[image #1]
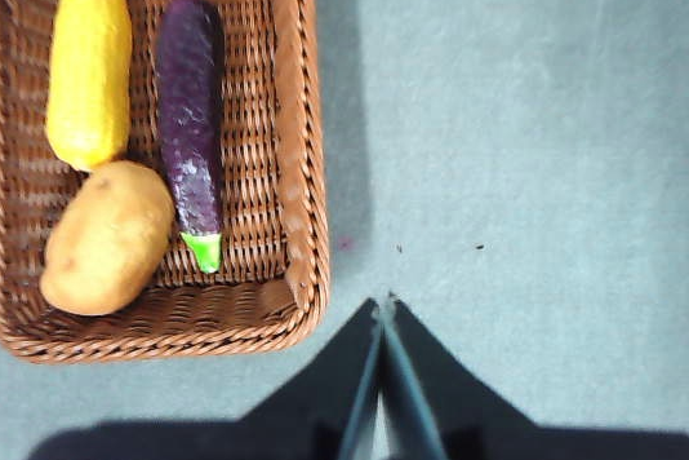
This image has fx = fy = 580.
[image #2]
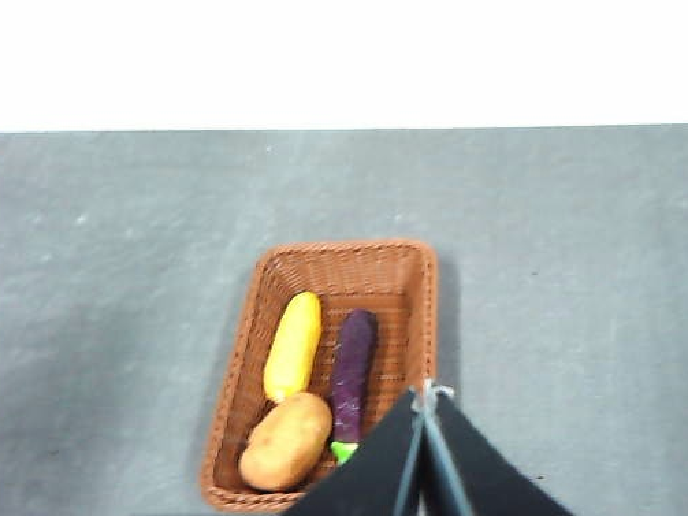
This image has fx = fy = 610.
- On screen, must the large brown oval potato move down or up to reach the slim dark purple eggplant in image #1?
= up
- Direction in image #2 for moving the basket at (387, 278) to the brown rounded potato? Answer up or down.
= down
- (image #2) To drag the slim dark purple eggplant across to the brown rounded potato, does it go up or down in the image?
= down
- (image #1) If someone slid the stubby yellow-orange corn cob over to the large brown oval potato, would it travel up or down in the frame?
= down
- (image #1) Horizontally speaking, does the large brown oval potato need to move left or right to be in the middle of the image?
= right
